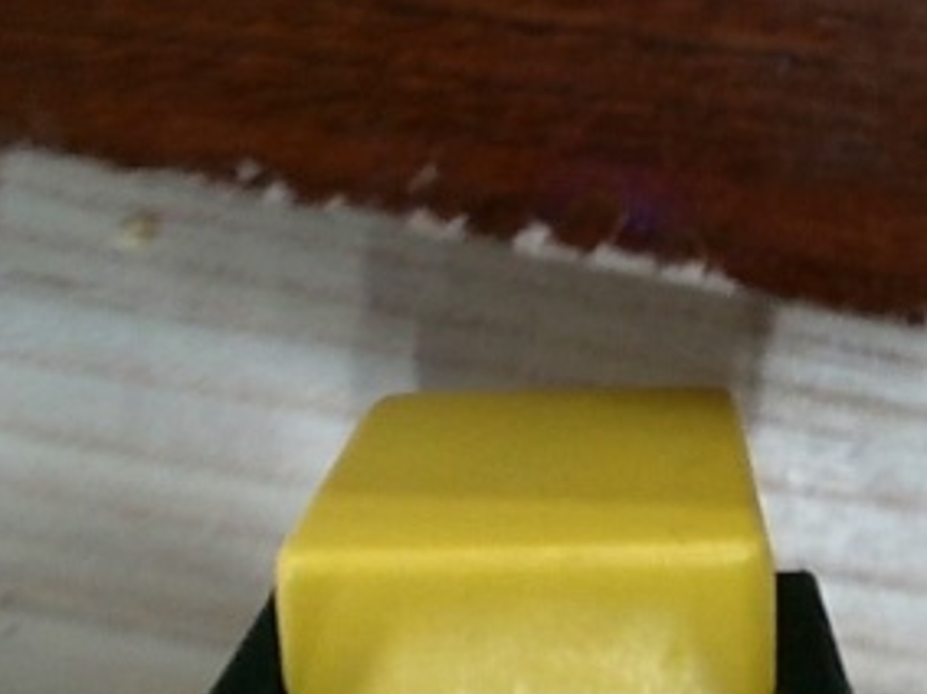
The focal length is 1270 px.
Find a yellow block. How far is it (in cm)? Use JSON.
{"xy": [525, 594], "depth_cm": 12.5}
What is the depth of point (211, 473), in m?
0.210
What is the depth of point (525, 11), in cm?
11.7
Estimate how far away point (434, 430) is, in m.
0.159
